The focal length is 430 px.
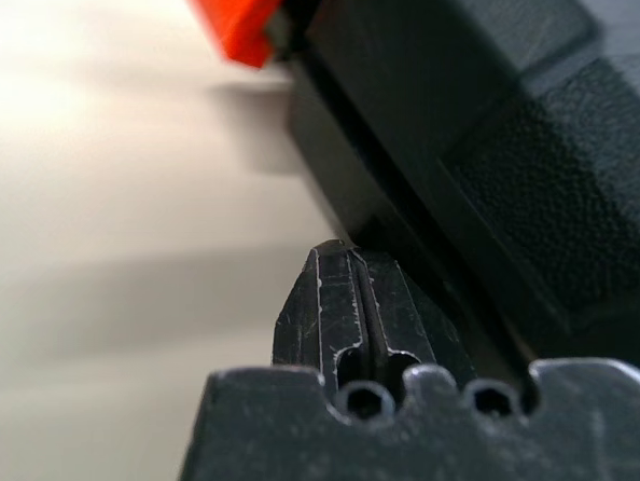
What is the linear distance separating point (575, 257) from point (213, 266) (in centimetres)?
7.2

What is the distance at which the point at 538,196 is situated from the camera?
0.06 meters

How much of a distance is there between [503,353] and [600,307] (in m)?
0.02

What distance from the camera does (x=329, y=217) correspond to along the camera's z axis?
3.92 inches

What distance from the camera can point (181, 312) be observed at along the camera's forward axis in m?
0.09

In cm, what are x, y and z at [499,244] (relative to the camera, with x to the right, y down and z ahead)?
(2.8, 0.1, 6.7)

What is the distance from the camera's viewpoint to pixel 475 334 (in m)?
0.07

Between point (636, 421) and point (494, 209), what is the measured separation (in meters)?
0.03

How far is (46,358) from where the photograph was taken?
82mm

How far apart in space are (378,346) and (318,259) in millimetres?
29

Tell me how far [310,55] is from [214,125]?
35 millimetres

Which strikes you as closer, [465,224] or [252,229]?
[465,224]

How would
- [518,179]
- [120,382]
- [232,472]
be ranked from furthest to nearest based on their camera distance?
[120,382] > [518,179] > [232,472]

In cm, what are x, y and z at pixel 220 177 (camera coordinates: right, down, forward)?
(-2.5, -1.6, 10.6)

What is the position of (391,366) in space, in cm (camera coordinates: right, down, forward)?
(1.0, 1.8, 6.1)

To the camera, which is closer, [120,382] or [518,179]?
[518,179]

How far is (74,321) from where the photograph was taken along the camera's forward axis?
0.09 meters

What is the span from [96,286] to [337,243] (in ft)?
0.17

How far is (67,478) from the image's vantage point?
0.07 metres

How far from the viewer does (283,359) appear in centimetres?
6.1

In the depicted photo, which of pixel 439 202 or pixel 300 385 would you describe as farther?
pixel 439 202

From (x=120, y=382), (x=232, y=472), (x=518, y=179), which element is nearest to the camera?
(x=232, y=472)

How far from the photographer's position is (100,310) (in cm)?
8.9
